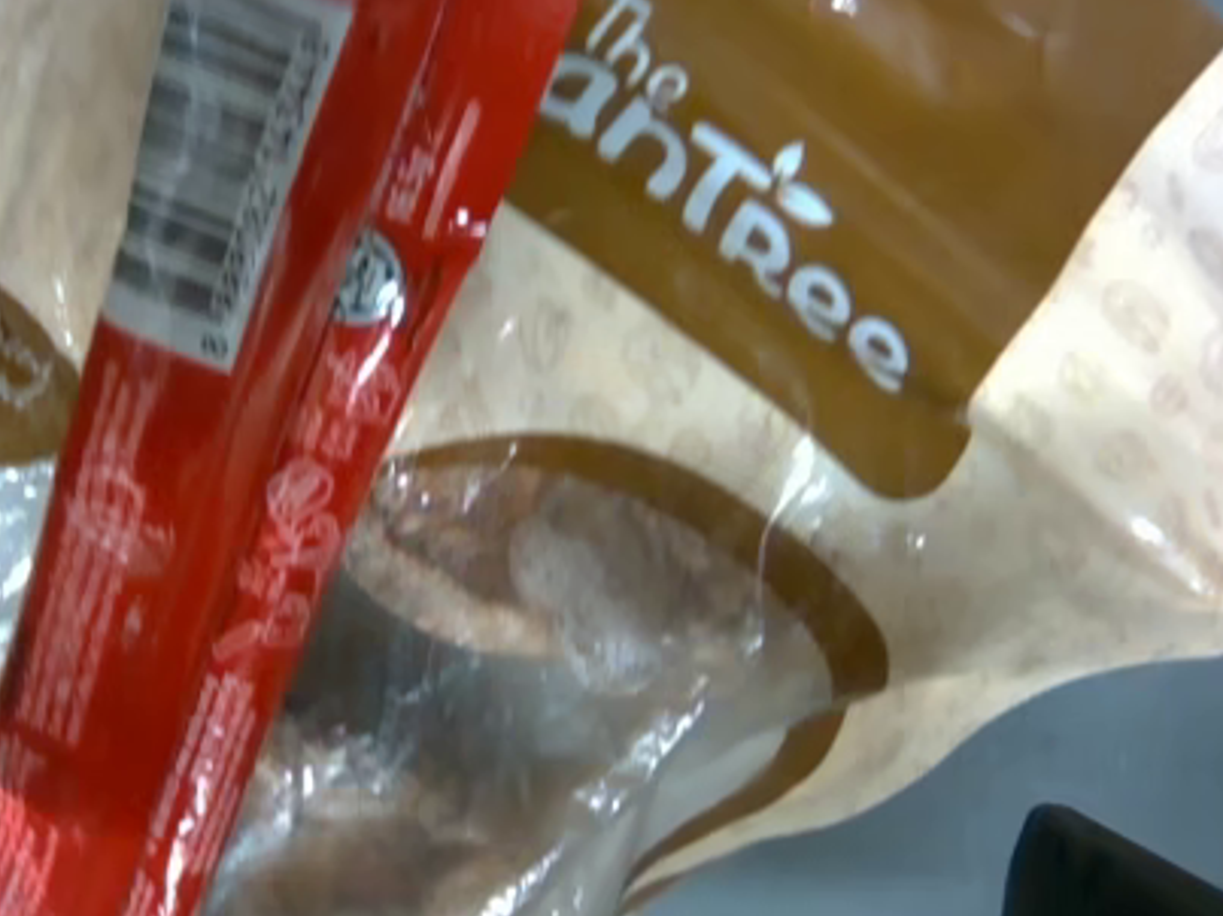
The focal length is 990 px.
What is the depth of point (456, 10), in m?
0.093
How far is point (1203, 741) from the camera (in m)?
0.133
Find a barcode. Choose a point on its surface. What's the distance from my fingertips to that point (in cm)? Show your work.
Where the fingertips would meet: at (461, 860), depth ≈ 9.5 cm
Barcode: at (256, 34), depth ≈ 9.2 cm
Forward = object depth − fingertip depth = 9.2 − 9.5 = -0.3 cm
Right of the fingertips ≈ -1.9 cm
Down from the fingertips ≈ -7.9 cm
Distance = √(forward² + right² + down²) = √((-0.3)² + (-1.9)² + (-7.9)²) = 8.1 cm
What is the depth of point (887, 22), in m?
0.104
